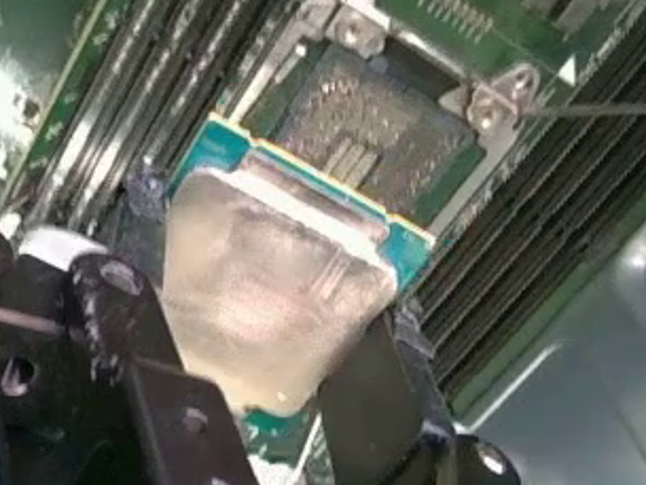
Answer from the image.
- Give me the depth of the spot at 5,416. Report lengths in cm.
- 10.1 centimeters.
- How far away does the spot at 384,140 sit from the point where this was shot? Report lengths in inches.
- 9.9 inches.
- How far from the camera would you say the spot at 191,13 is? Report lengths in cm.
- 23.0 centimeters.
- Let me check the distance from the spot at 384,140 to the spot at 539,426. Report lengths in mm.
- 104 millimeters.
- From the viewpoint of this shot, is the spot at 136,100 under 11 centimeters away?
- No.
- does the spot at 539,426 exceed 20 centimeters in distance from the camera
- Yes.
